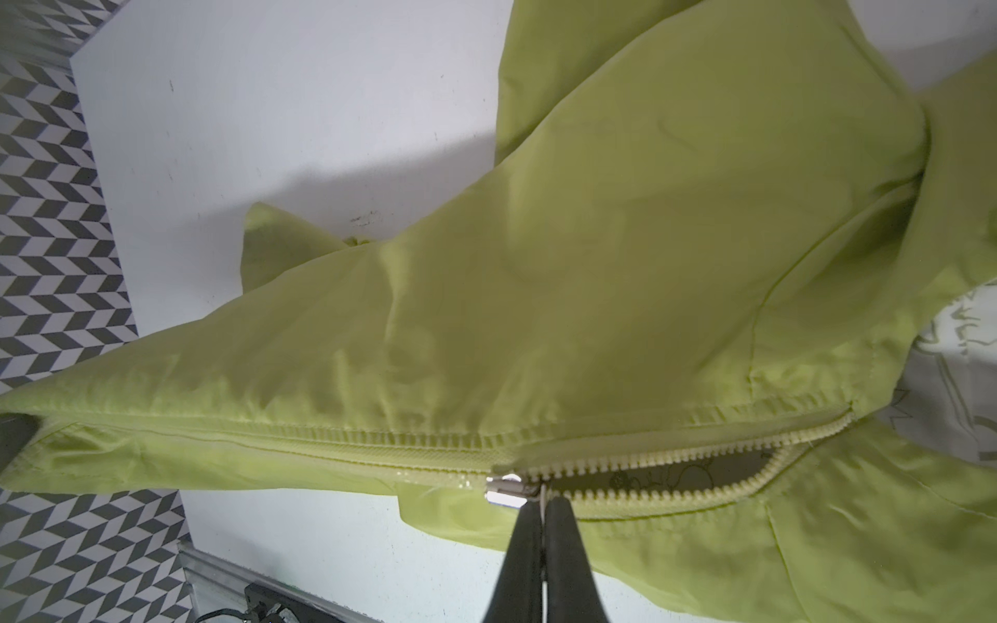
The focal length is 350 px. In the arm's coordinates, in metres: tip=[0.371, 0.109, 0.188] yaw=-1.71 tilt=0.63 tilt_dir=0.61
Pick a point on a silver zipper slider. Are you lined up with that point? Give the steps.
Silver zipper slider: pixel (503, 489)
Where the gripper would land if lowered straight down: (557, 468)
Gap right in the picture ≈ -0.016 m
Gap up in the picture ≈ -0.006 m
Picture right, in the arm's axes = (cos(yaw), sin(yaw)) = (cos(-1.71), sin(-1.71)) = (-0.139, -0.990)
Picture up, in the arm's axes = (-sin(yaw), cos(yaw)) = (0.990, -0.139)
Move = gap right × picture right + gap up × picture up = -0.016 × (-0.139, -0.990) + (-0.006) × (0.990, -0.139) = (-0.004, 0.017) m
New position = tip + move = (0.371, 0.109) + (-0.004, 0.017) = (0.367, 0.126) m
Length of the move = √((-0.004)² + 0.017²) = 0.017 m
Lined up (within 0.02 m)? 0.017 < 0.02, so yes
